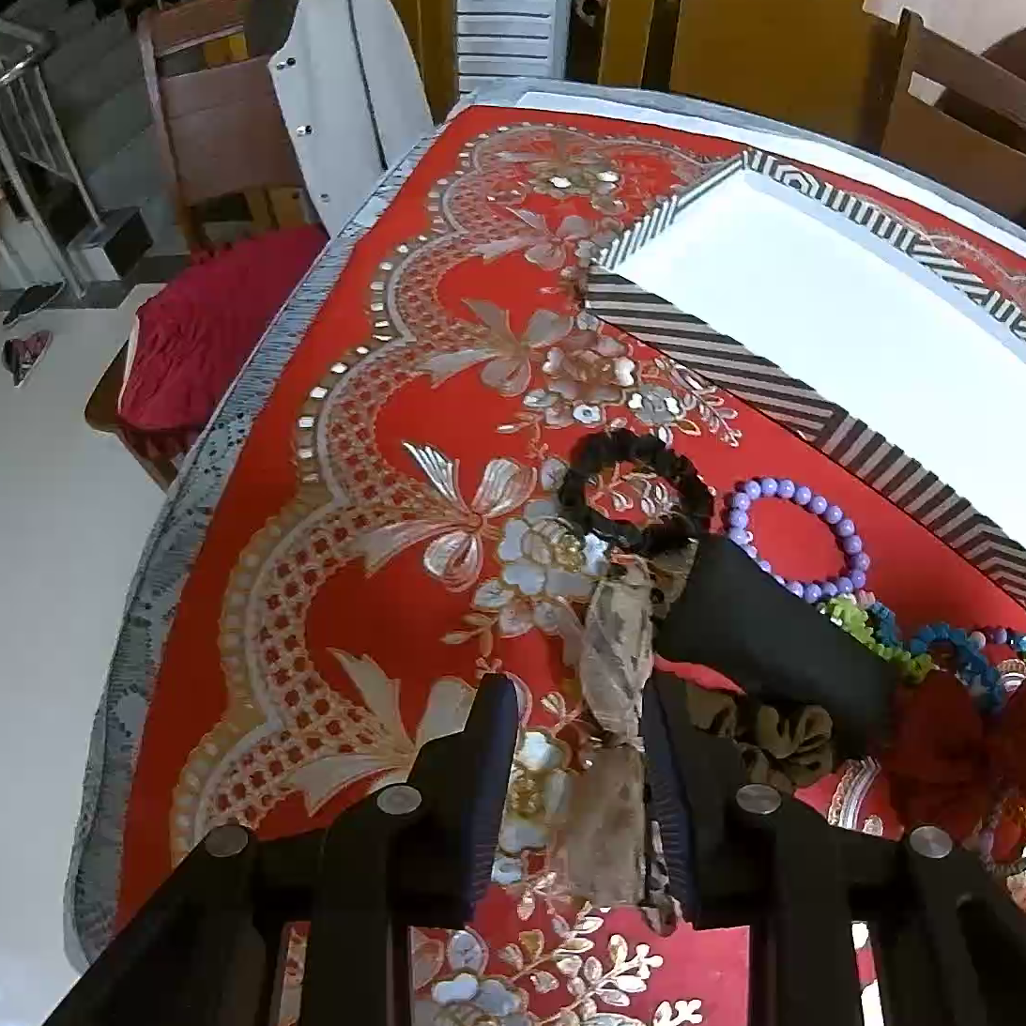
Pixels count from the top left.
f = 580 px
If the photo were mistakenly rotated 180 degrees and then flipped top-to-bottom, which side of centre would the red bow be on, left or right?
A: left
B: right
A
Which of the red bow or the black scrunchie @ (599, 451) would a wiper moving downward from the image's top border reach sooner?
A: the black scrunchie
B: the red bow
A
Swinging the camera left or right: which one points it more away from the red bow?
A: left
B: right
A
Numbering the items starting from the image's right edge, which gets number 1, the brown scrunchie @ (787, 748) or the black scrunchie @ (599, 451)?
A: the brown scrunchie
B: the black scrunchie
A
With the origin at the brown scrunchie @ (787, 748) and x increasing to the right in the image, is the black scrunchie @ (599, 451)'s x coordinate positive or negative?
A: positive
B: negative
B
